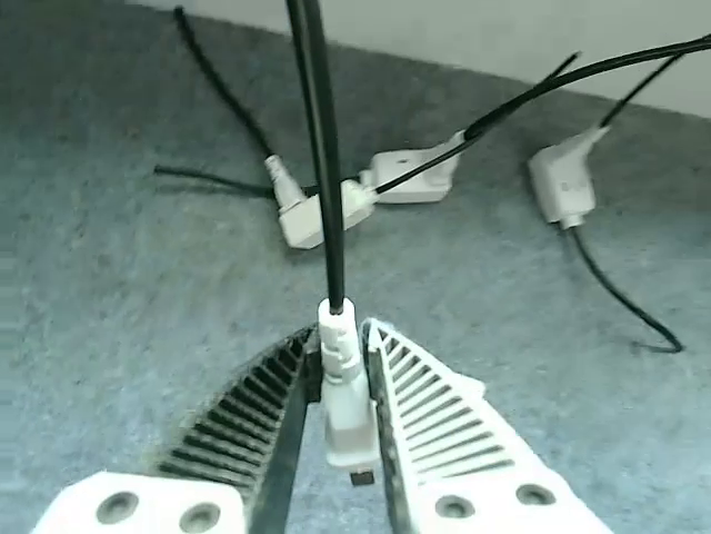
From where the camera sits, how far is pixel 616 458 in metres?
0.314

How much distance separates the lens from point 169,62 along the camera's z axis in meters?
0.344

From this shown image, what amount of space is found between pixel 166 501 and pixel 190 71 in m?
0.331

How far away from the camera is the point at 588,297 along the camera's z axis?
34.4 centimetres

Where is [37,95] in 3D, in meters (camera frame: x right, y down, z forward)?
(-0.205, -0.111, 0.323)

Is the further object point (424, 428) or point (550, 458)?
point (550, 458)

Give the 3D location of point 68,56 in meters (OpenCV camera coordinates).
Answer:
(-0.191, -0.141, 0.334)

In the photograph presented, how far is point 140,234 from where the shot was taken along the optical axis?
0.308 metres

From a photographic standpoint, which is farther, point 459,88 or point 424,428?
point 459,88

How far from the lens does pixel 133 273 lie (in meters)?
0.301

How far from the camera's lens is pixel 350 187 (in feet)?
0.974

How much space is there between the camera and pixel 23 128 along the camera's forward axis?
1.035 ft

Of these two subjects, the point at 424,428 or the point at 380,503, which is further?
the point at 380,503

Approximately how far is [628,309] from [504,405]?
0.115 metres

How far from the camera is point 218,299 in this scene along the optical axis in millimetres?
304

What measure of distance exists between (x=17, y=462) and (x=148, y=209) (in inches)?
6.10

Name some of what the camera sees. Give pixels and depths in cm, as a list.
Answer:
- white outlet block (414, 178): 32.4 cm
- white two-prong plug (347, 401): 12.6 cm

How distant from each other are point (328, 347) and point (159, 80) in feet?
0.954
